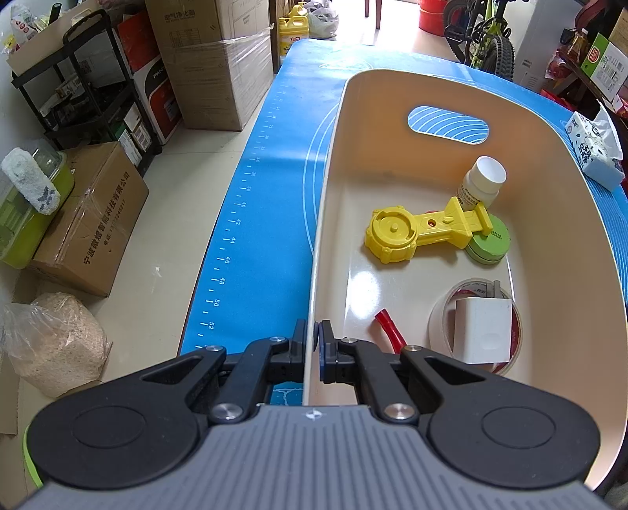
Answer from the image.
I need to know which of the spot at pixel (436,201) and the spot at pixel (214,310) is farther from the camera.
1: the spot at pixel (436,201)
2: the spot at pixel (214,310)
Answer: 1
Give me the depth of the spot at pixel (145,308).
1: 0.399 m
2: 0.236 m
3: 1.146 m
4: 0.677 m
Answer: 4
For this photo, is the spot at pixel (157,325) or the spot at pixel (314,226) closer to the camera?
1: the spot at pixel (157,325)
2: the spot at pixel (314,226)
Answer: 2
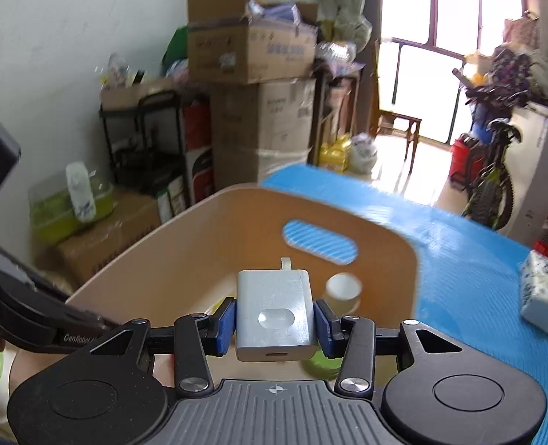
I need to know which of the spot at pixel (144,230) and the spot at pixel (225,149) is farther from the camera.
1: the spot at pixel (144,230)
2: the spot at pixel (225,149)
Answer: 2
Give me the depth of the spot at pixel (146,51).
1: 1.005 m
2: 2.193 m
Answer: 1
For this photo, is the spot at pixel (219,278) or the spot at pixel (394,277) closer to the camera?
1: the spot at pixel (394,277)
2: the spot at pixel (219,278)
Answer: 1
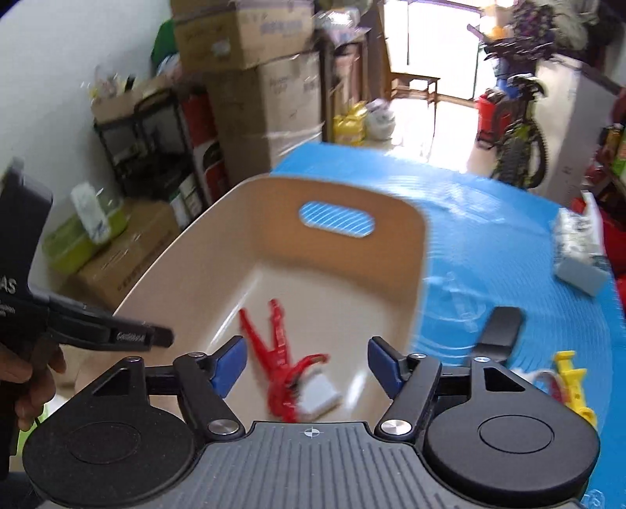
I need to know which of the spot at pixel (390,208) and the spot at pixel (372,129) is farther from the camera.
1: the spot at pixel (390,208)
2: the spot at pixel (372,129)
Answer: 2
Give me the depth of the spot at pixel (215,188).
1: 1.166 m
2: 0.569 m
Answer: 1
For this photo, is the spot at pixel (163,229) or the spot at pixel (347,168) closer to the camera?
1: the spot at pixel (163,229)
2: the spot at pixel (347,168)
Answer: 2
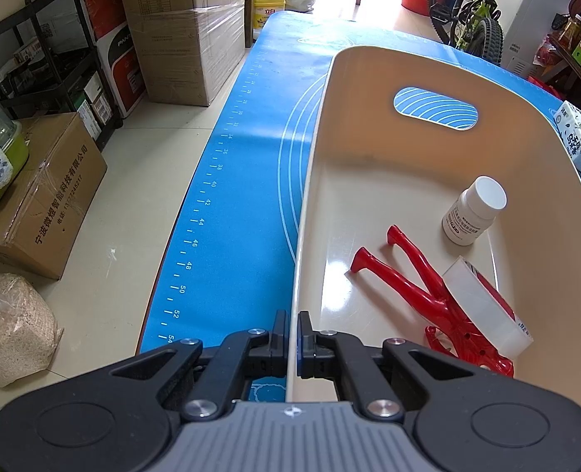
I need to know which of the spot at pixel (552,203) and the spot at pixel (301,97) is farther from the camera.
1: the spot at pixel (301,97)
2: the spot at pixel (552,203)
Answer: 1
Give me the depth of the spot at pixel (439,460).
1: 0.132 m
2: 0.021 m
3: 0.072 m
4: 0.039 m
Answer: 4
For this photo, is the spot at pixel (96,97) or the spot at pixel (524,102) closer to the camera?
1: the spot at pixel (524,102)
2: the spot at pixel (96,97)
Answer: 1
